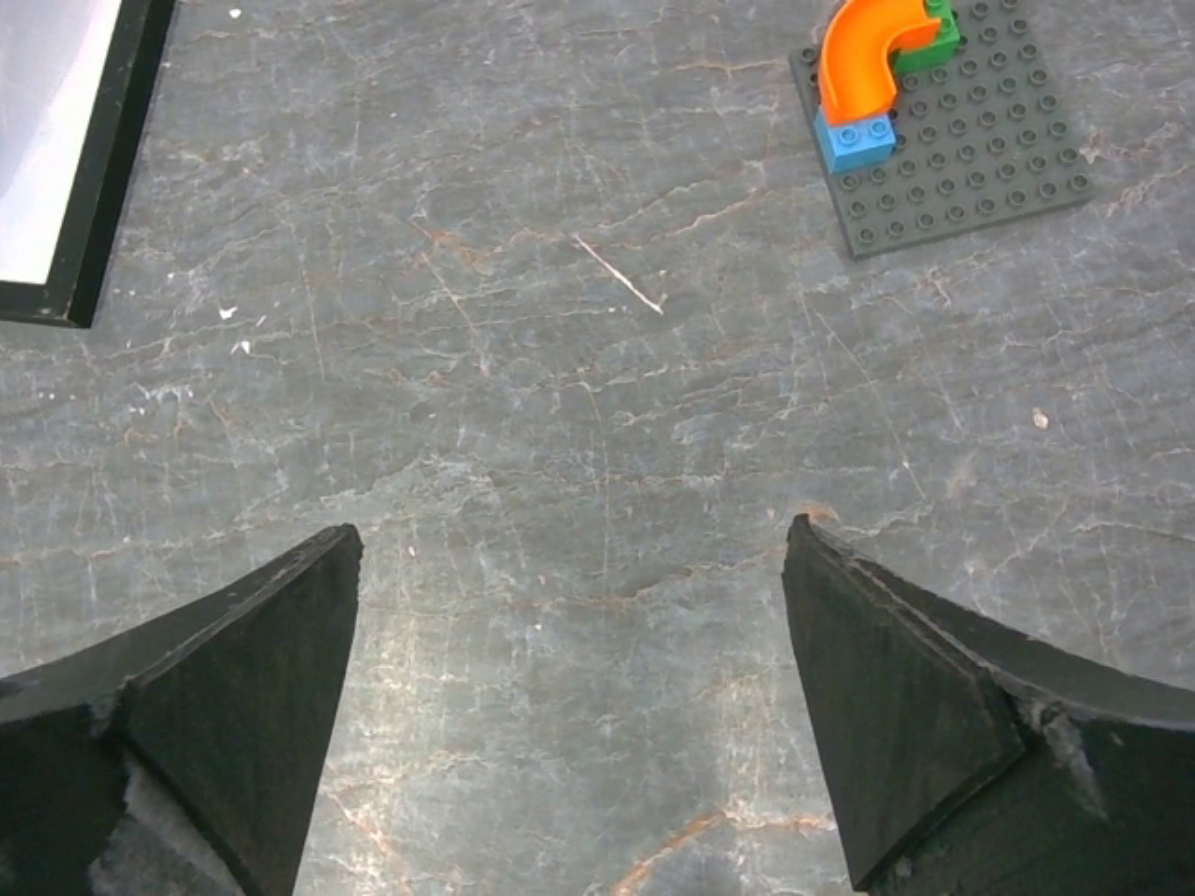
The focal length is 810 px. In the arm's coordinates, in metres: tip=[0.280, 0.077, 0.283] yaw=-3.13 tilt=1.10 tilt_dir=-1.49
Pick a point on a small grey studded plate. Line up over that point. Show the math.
Small grey studded plate: pixel (986, 167)
Going straight down, the gripper lands at: (642, 594)
Offset right in the picture ≈ 0.189 m
Offset up in the picture ≈ 0.225 m
Picture right, in the arm's axes = (cos(yaw), sin(yaw)) = (cos(-3.13), sin(-3.13)) = (-1.000, -0.012)
Picture up, in the arm's axes = (-sin(yaw), cos(yaw)) = (0.012, -1.000)
Move = offset right × picture right + offset up × picture up = 0.189 × (-1.000, -0.012) + 0.225 × (0.012, -1.000) = (-0.186, -0.227) m
Goal = tip + move = (0.280, 0.077) + (-0.186, -0.227) = (0.094, -0.150) m
Distance to move = √((-0.186)² + (-0.227)²) = 0.293 m
Lined up already (within 0.02 m)? 0.293 ≥ 0.02, so no
